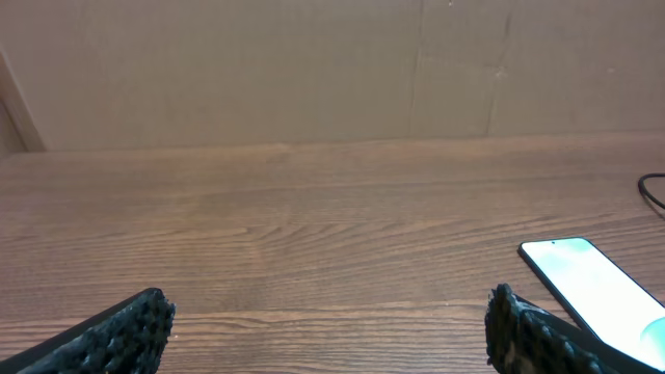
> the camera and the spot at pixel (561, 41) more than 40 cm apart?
yes
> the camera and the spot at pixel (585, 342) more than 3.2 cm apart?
yes
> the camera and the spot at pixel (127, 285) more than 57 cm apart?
no
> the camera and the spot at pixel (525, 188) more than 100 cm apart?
no
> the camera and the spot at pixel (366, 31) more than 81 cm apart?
no
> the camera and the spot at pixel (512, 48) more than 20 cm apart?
yes
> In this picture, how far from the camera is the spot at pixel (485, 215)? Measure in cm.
~41.2 cm
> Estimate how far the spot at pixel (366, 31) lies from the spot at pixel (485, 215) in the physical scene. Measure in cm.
~34.0 cm
